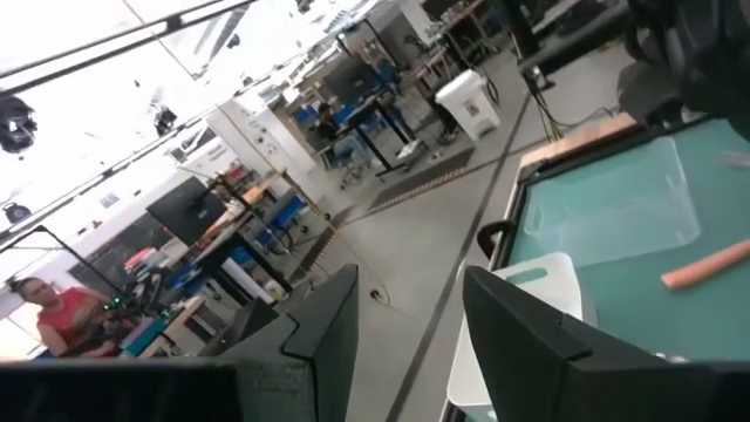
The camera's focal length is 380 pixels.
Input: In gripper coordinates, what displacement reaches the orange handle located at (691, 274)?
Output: right: 32 cm / down: 14 cm / forward: 26 cm
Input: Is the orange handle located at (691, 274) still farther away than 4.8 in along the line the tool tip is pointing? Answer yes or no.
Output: yes
